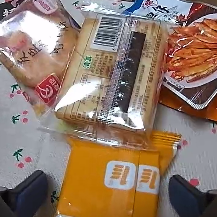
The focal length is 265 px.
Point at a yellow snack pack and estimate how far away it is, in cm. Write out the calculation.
Location: (114, 185)
Edge pixels: (63, 182), (158, 201)
Size in pixels = √((158 - 63)² + (201 - 182)²) = 97 px
Real size ≈ 5.1 cm
Distance from the camera = focal length × real size / size in pixels = 265 × 5.1 / 97 = 13.9 cm
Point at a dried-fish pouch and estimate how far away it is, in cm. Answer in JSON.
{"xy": [203, 50], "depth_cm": 16.7}
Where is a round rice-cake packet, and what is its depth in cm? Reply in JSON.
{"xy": [36, 50], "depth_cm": 17.7}
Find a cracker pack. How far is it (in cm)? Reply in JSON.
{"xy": [114, 75], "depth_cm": 15.6}
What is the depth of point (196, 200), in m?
0.10
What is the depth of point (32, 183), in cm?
12.9
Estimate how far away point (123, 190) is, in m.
0.13
